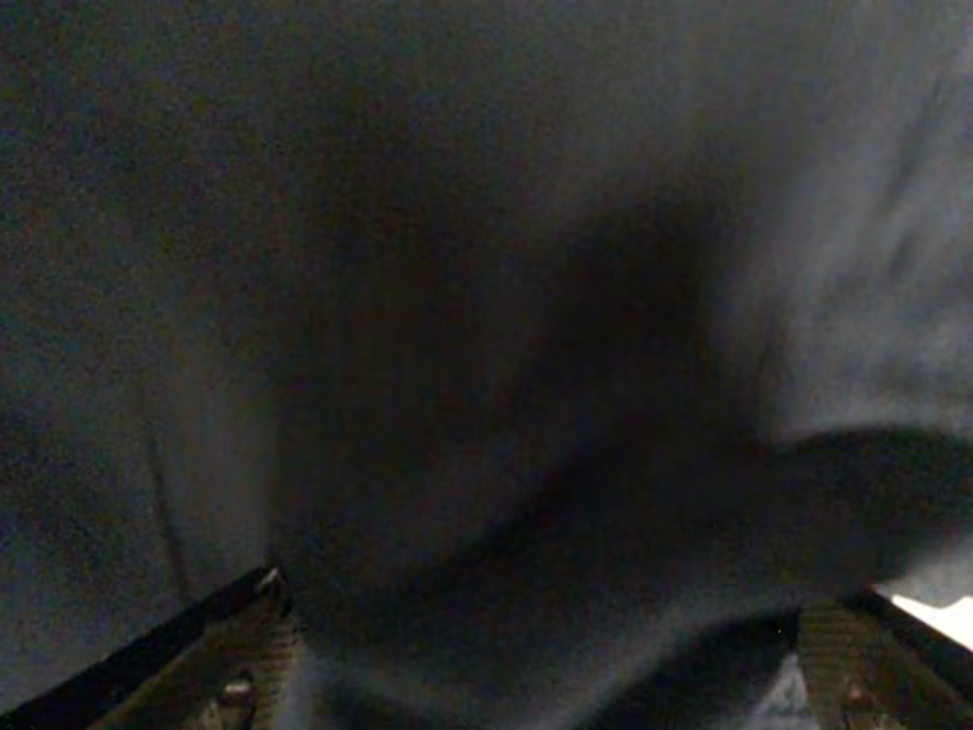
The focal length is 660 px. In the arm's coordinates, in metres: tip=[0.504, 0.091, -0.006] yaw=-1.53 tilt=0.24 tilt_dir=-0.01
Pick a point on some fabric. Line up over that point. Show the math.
Fabric: at (576, 317)
Spot straight below the gripper: (543, 559)
Error right in the image ≈ 0.005 m
Error up in the image ≈ 0.040 m
Image right, in the arm's axes = (cos(yaw), sin(yaw)) = (cos(-1.53), sin(-1.53)) = (0.041, -0.999)
Image up, in the arm's axes = (-sin(yaw), cos(yaw)) = (0.999, 0.041)
Move = error right · image right + error up · image up = 0.005 · (0.041, -0.999) + 0.040 · (0.999, 0.041) = (0.040, -0.003) m
Goal = tip + move = (0.504, 0.091) + (0.040, -0.003) = (0.544, 0.088) m
Distance to move = √(0.040² + (-0.003)²) = 0.040 m
Lined up before the move (within 0.02 m)? 0.040 ≥ 0.02, so no
